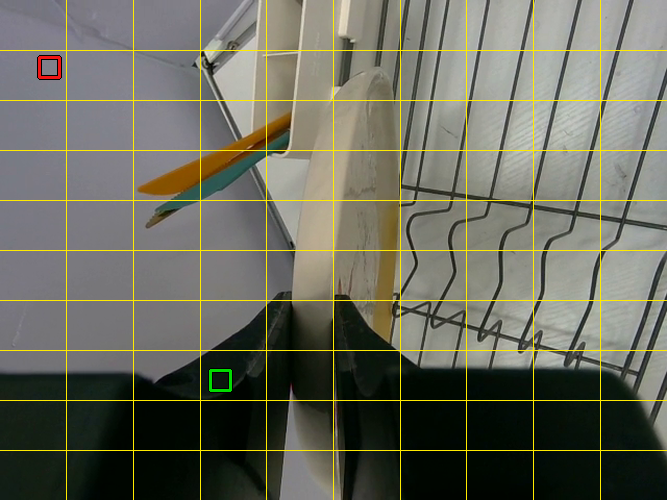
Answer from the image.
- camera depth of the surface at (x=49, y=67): 32.2 centimetres
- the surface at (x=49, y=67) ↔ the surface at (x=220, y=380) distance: 36.7 centimetres
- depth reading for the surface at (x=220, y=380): 7.2 centimetres
